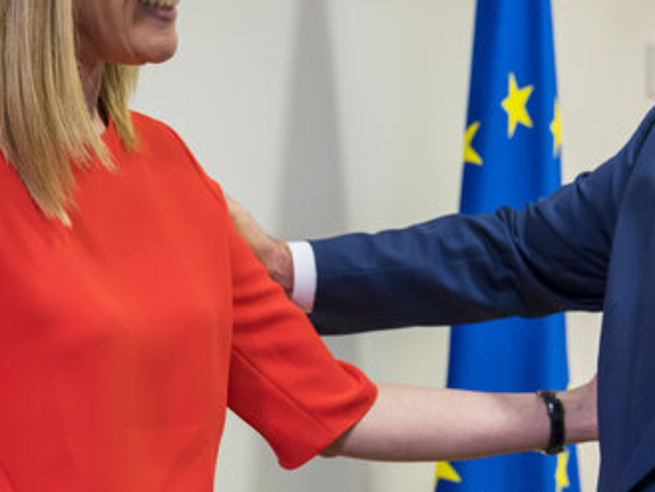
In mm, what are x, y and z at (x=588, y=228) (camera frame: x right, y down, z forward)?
(350, -24, 1886)

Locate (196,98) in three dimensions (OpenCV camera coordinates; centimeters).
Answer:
(-22, -25, 240)

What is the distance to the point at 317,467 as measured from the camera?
2.81 m

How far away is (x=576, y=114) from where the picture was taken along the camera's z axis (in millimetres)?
4184

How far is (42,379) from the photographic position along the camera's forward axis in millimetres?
1259

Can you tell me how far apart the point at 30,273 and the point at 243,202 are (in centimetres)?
131

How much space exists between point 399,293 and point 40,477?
77cm

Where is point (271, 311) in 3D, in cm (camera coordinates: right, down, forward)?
(-6, 8, 168)

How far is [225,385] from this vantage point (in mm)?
1514

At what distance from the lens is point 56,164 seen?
1.30 meters

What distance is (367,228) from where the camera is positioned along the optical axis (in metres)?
3.02

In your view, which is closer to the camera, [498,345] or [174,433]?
[174,433]

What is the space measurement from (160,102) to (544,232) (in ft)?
2.35

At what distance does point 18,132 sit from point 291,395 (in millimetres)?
563

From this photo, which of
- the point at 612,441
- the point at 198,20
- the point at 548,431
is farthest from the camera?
the point at 198,20

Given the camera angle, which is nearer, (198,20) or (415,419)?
(415,419)

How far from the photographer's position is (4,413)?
1.25 m

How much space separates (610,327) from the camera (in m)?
1.60

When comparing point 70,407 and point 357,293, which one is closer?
point 70,407

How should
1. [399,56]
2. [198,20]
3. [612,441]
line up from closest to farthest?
[612,441] < [198,20] < [399,56]

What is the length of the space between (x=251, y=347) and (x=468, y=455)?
1.25ft

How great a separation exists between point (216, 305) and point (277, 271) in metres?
0.43

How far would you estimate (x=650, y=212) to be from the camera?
5.34 feet
